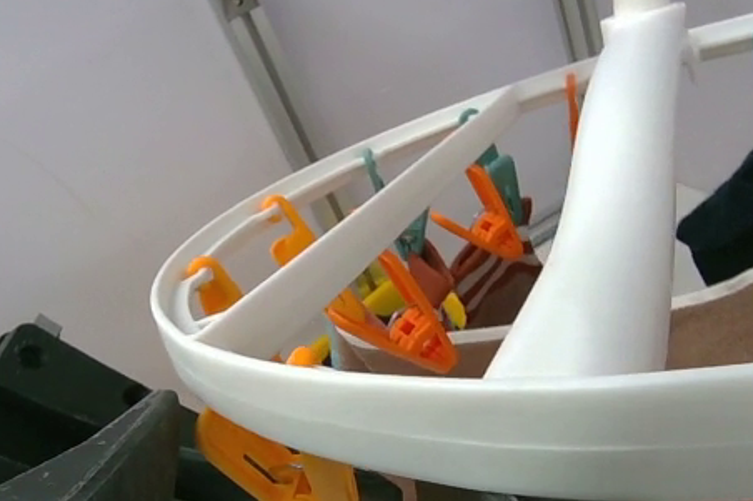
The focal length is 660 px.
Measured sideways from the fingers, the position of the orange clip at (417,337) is 42 millimetres to the right.
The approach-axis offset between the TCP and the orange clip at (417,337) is 66 millimetres.
